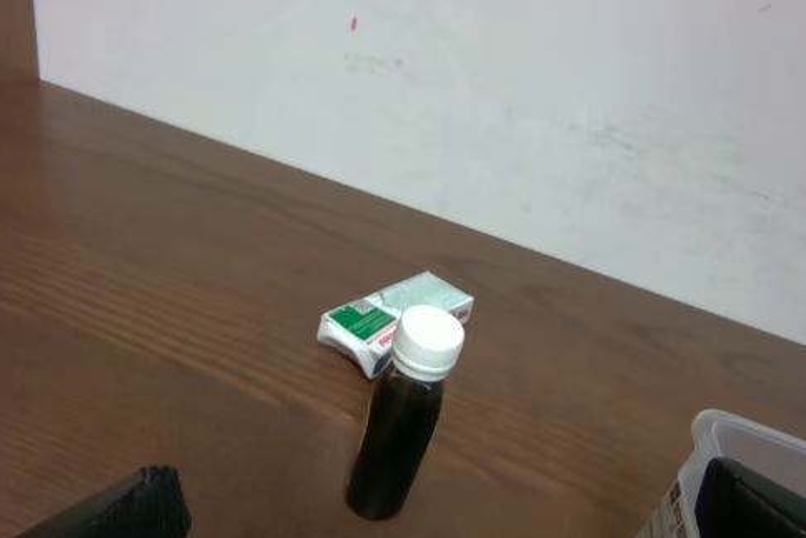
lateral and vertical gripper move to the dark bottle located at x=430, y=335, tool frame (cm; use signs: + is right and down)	0.1, 4.5
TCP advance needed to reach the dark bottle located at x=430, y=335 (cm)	13.1
